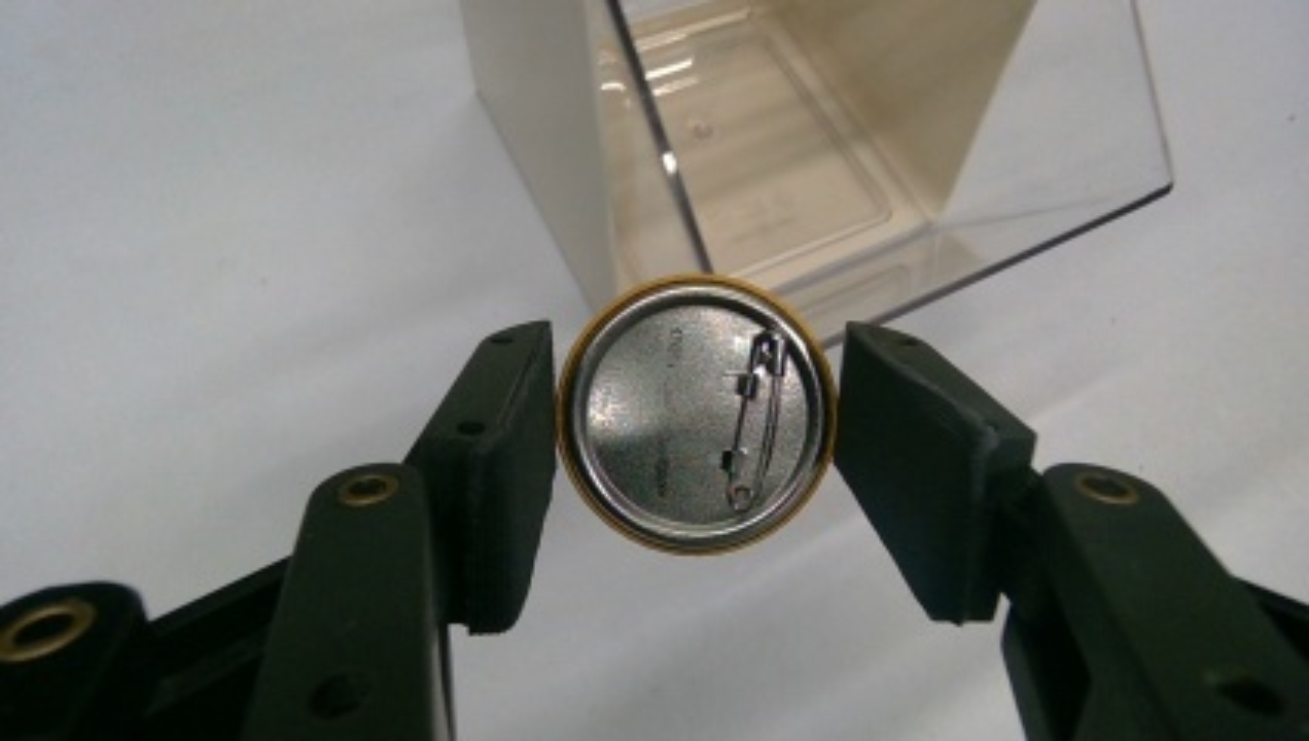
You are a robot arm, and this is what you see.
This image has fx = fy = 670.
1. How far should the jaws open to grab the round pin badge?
4.3 centimeters
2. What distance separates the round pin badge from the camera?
10.6 centimeters
